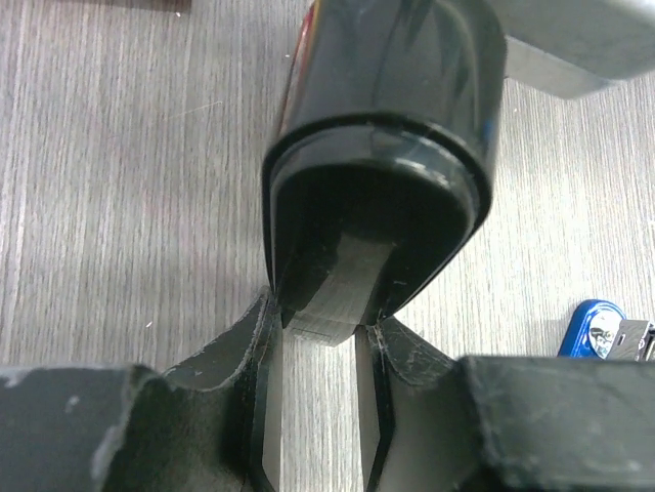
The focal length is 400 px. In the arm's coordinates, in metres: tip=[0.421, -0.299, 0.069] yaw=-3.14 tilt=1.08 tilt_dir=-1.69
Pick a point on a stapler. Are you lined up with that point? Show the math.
Stapler: at (379, 123)
Spot straight below the gripper: (319, 297)
Error right in the picture ≈ -0.013 m, after correcting for the viewing angle (in raw pixels, the point is right of the landing spot)
Error up in the picture ≈ 0.017 m
Picture right, in the arm's axes = (cos(yaw), sin(yaw)) = (cos(-3.14), sin(-3.14)) = (-1.000, -0.002)
Picture up, in the arm's axes = (-sin(yaw), cos(yaw)) = (0.002, -1.000)
Move = error right * picture right + error up * picture up = -0.013 * (-1.000, -0.002) + 0.017 * (0.002, -1.000) = (0.013, -0.017) m
Target = tip + move = (0.421, -0.299) + (0.013, -0.017) = (0.434, -0.316) m
Distance to move = sqrt(0.013^2 + (-0.017)^2) = 0.021 m
Lined up (within 0.02 m)? 0.021 >= 0.02, so no
